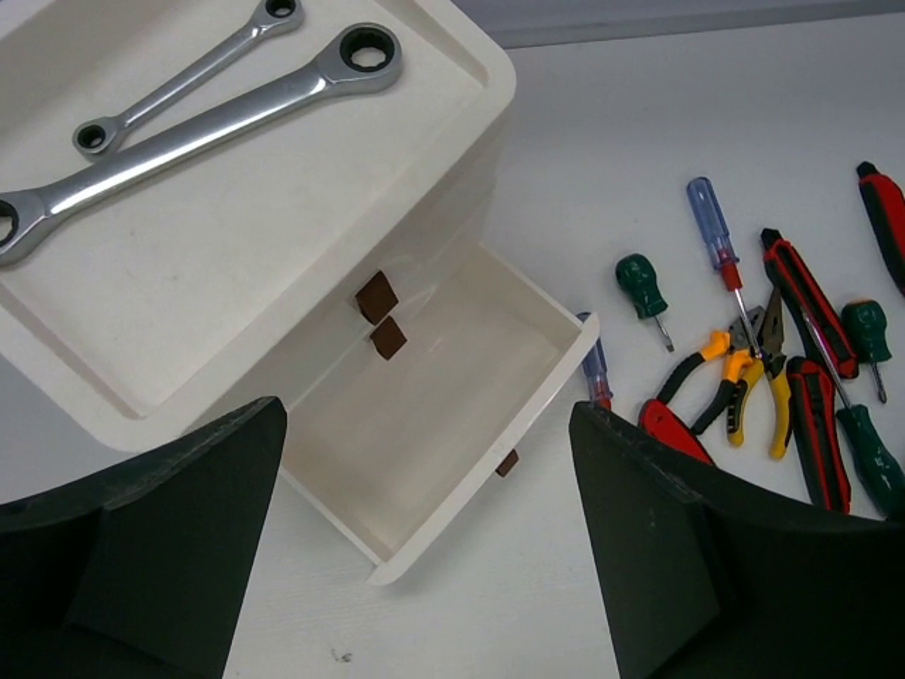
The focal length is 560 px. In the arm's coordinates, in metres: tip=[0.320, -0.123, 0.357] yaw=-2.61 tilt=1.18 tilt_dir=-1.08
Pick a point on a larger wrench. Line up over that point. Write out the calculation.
Larger wrench: pixel (36, 211)
Where the gripper would land: (410, 483)
Error right in the picture ≈ -0.179 m
Error up in the picture ≈ 0.108 m
Picture right, in the arm's axes = (cos(yaw), sin(yaw)) = (cos(-2.61), sin(-2.61)) = (-0.862, -0.507)
Picture up, in the arm's axes = (-sin(yaw), cos(yaw)) = (0.507, -0.862)
Move = error right × picture right + error up × picture up = -0.179 × (-0.862, -0.507) + 0.108 × (0.507, -0.862) = (0.209, -0.002) m
Target = tip + move = (0.320, -0.123) + (0.209, -0.002) = (0.529, -0.125) m
Length of the move = √(0.209² + (-0.002)²) = 0.209 m
Lined up already (within 0.02 m)? 0.209 ≥ 0.02, so no
